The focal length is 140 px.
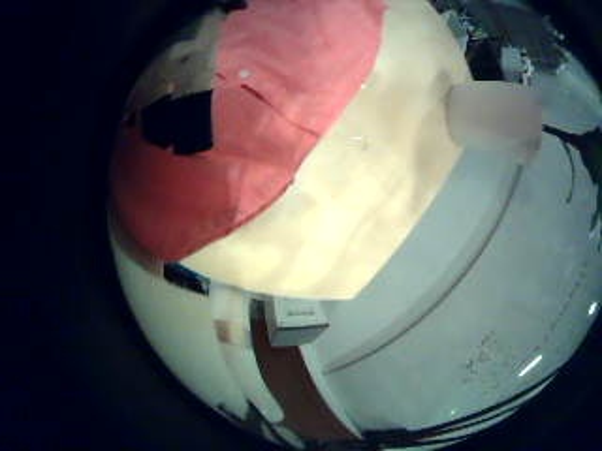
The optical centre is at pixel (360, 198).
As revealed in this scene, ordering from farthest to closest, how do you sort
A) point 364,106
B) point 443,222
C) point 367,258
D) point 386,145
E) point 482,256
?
point 443,222 > point 482,256 > point 367,258 > point 386,145 > point 364,106

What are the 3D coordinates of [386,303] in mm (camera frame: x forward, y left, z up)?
(733, -156, -645)

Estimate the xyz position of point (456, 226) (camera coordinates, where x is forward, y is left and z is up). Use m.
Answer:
(0.666, -0.514, -0.151)

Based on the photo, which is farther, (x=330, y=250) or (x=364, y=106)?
(x=330, y=250)

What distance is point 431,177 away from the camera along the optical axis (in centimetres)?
32.5

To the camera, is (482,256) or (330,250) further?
(482,256)

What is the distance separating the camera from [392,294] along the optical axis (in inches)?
29.10

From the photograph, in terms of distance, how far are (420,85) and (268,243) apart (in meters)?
0.384

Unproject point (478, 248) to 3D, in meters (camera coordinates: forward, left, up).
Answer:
(0.551, -0.589, -0.253)

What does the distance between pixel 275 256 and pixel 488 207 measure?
900mm

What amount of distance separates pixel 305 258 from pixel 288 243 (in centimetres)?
5.1

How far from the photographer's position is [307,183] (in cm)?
19.1

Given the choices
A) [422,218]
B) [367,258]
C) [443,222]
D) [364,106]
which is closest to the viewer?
[364,106]

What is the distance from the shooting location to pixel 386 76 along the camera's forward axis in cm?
17.3

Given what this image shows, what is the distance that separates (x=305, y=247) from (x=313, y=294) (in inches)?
6.51

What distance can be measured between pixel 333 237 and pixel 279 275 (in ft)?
0.441

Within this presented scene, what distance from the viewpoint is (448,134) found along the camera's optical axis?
29.5 centimetres

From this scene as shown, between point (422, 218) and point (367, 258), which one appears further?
point (422, 218)

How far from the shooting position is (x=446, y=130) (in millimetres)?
286

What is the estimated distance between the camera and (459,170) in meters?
0.749

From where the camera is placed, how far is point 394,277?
2.554 ft

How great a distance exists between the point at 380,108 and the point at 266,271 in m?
0.344

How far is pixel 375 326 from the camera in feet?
2.301
